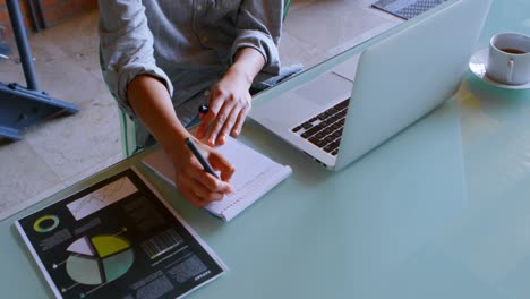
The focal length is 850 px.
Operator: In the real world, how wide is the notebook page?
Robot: ~0.13m
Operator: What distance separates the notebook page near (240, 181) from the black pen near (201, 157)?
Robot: ~0.08m
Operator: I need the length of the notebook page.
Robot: ~0.23m
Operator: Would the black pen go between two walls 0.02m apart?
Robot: Yes
